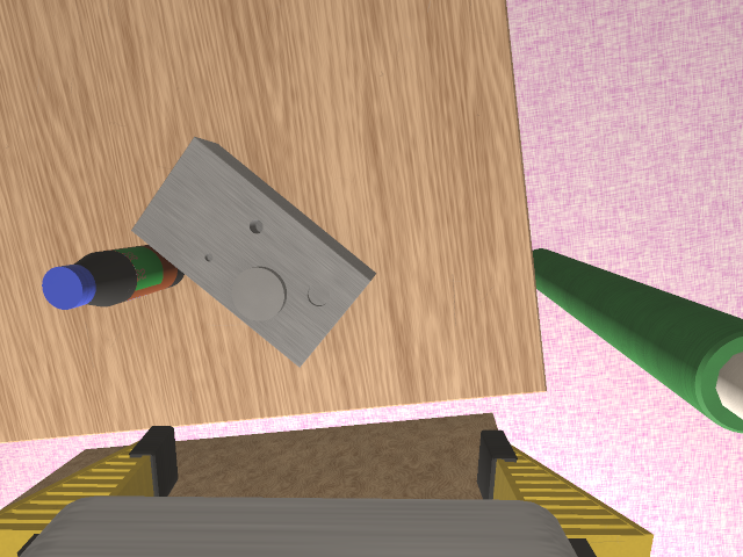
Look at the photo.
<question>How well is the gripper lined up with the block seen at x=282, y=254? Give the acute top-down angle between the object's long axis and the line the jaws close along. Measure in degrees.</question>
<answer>38</answer>
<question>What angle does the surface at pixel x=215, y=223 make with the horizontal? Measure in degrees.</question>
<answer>0</answer>
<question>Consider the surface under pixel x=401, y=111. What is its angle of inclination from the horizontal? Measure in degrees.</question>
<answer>0</answer>
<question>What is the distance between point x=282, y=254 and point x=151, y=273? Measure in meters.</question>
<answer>0.11</answer>
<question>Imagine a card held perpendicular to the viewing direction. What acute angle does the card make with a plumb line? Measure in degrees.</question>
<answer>79</answer>
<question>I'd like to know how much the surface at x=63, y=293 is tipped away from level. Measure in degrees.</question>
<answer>0</answer>
